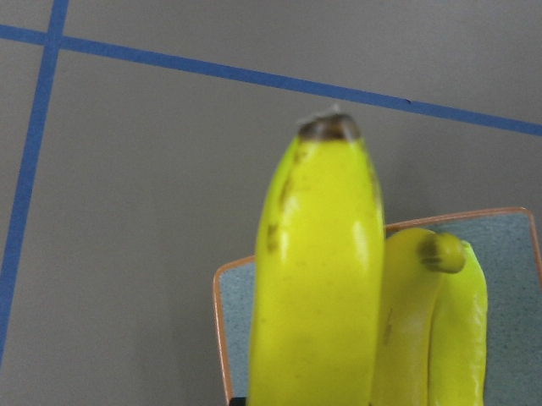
Input: Which is closer to the camera if you compare the spot at (145, 362) and the spot at (423, 19)?
Output: spot at (145, 362)
Input: Which is closer to the camera if you compare the spot at (71, 227) and the spot at (334, 226)?
Output: spot at (334, 226)
Input: Which is closer to the camera if you compare the spot at (21, 25) and the spot at (511, 138)?
Output: spot at (21, 25)
Input: I'm wondering how far the spot at (511, 138) is from the spot at (423, 19). [centimetres]
Output: 12.3
Input: Tell me the distance from the camera to the spot at (201, 163). [centimetres]
Output: 28.6
Input: How far apart, point to point, are the spot at (334, 226) and the spot at (21, 25) (centimetres)?
Output: 28.4
Input: How far is the spot at (145, 362) to the spot at (71, 227) (centimetres)?
Output: 10.5
